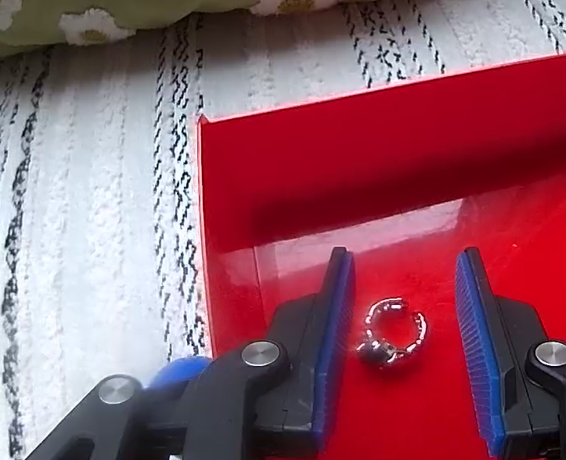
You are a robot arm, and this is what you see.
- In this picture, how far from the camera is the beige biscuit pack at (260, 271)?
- Not in frame.
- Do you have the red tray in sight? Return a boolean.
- True
